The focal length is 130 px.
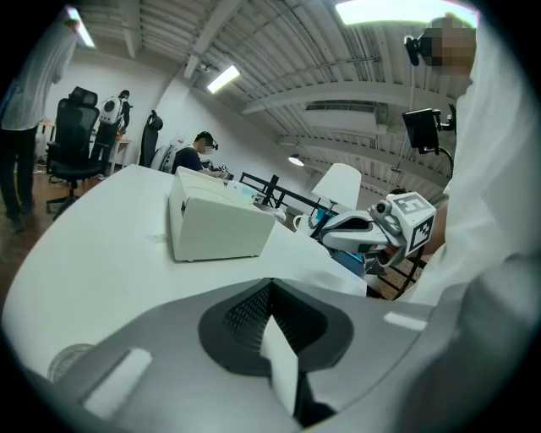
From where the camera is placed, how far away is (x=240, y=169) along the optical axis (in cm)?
365.1

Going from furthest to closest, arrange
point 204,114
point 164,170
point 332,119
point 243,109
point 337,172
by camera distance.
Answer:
point 243,109
point 204,114
point 332,119
point 164,170
point 337,172

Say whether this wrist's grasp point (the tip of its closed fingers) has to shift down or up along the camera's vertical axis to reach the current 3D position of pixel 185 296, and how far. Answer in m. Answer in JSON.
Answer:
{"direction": "down", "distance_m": 0.021}

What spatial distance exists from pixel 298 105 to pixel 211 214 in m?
3.372

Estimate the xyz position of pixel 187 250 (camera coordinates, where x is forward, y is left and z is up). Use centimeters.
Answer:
(13.0, 9.6, -4.0)

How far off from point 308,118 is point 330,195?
2.682 meters

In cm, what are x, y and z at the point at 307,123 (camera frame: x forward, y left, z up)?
(282.8, -95.0, 242.5)

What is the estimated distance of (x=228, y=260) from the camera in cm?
17.8

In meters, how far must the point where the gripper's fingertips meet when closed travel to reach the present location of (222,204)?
0.095

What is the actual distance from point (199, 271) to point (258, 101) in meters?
3.774

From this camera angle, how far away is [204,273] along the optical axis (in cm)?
13.2

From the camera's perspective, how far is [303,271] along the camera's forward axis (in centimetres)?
24.2

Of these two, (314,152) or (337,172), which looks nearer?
(337,172)

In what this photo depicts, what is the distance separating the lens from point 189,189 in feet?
0.472

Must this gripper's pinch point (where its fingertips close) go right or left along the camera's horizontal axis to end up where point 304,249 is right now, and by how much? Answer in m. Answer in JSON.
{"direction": "right", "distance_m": 0.096}

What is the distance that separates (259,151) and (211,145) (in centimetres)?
287.8

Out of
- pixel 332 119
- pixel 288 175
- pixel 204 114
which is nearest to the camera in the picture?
pixel 332 119

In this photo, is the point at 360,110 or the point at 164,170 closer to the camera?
the point at 164,170

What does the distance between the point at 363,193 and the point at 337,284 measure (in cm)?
534.0

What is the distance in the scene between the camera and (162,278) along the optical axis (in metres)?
0.095

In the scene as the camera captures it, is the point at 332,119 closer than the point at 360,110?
No

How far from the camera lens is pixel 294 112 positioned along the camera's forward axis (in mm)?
2630

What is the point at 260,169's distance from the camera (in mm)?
4029

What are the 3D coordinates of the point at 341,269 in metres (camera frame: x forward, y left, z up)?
(0.348, -0.220, -0.165)

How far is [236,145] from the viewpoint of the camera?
333.9 cm

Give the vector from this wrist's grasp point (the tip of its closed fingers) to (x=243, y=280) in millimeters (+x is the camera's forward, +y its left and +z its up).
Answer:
(43, 44, -30)

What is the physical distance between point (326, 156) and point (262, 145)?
2.213 meters
